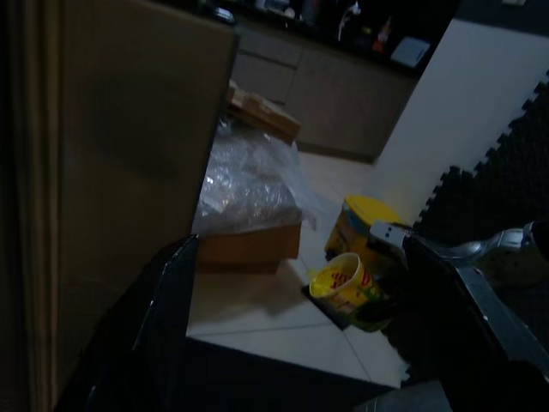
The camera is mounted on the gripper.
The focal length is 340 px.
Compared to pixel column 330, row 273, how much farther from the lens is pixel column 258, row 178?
49.7 centimetres

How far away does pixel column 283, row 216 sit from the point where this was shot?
103.9 centimetres

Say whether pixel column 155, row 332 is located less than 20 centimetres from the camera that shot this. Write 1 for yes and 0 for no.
1

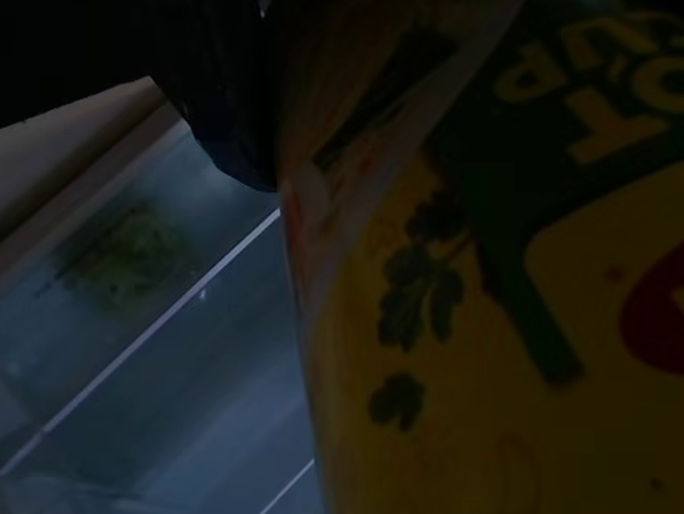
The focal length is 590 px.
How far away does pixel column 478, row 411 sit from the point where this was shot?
6.1 centimetres

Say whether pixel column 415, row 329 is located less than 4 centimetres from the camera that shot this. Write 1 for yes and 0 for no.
0

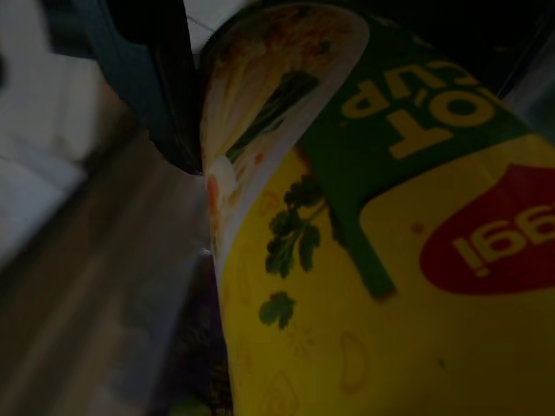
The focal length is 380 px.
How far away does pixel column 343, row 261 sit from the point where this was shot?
6.1 centimetres

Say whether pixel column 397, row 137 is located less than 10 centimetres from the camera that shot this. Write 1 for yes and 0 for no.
1

